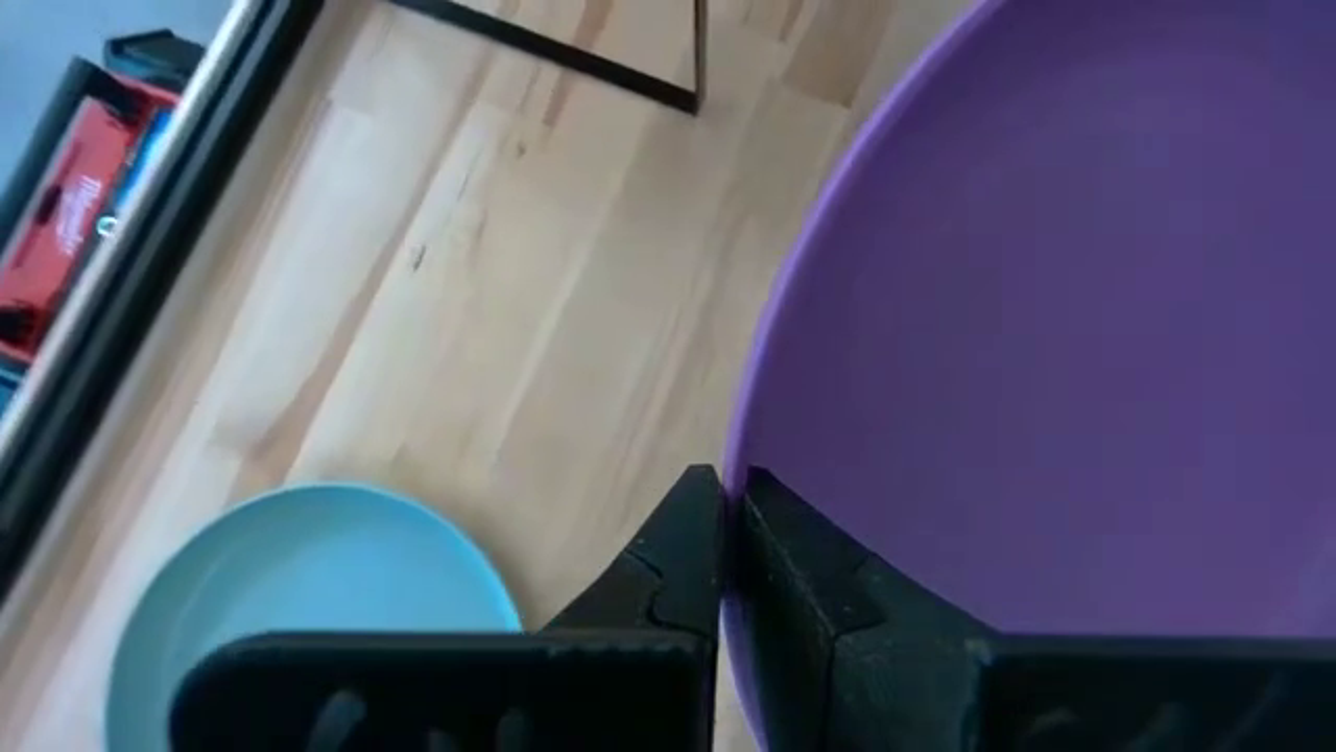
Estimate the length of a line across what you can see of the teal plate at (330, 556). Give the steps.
True size: about 16.3 cm
Edges: (115, 657), (467, 536)
Size in the image = sqrt((467 - 115)^2 + (657 - 536)^2) = 372 px
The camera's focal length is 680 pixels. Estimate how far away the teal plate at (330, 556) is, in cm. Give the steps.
Distance = focal length * true size / size in the image = 680 * 16.3 / 372 = 29.8 cm
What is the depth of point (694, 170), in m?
0.34
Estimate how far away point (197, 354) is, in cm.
33.0
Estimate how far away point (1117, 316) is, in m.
0.13
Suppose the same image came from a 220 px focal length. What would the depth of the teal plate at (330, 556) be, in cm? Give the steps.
Distance = focal length * true size / size in the image = 220 * 16.3 / 372 = 9.6 cm
